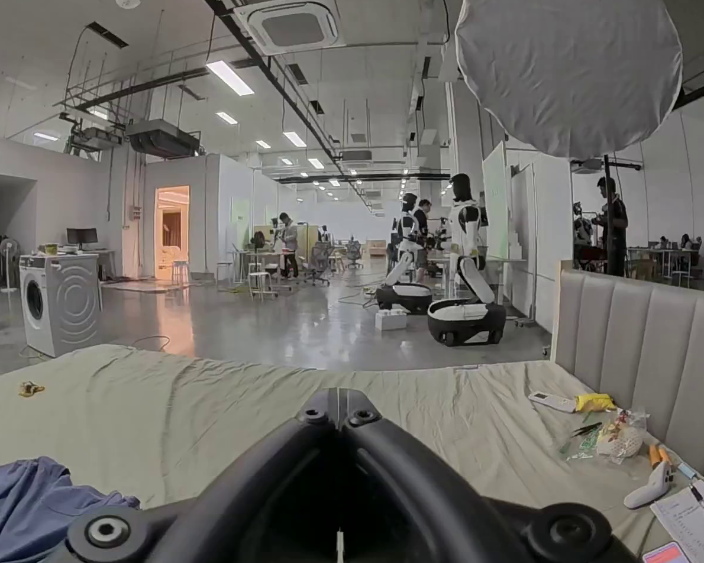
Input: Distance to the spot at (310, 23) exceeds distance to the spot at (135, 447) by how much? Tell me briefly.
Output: 7.3 ft.
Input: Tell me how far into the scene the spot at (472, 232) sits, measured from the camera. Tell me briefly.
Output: Looks like 9.2 ft.
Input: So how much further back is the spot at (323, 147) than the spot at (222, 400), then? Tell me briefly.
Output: 22.4 ft, approximately.
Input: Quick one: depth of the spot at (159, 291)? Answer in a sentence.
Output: That's 18.9 ft.
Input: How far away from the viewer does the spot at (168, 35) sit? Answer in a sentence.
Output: I'd say 15.6 ft.
